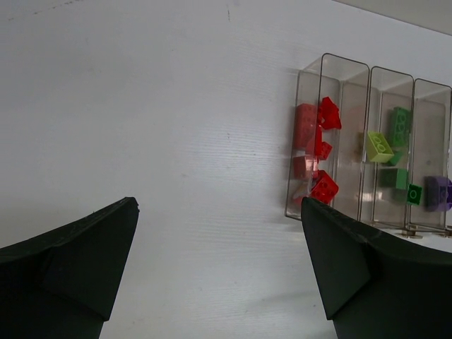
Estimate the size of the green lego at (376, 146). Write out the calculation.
Actual span ≈ 3.9 cm
Edges: (366, 146), (390, 146)
Span in pixels = 390 - 366 = 24 px
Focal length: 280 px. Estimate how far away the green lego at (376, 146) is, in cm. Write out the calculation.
Distance from the camera = focal length * actual span / span in pixels = 280 * 3.9 / 24 = 45.5 cm
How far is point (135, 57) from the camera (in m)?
0.349
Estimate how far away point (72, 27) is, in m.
0.329
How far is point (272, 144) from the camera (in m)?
0.402
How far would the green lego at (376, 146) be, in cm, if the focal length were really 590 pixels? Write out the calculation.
Distance from the camera = focal length * actual span / span in pixels = 590 * 3.9 / 24 = 95.9 cm
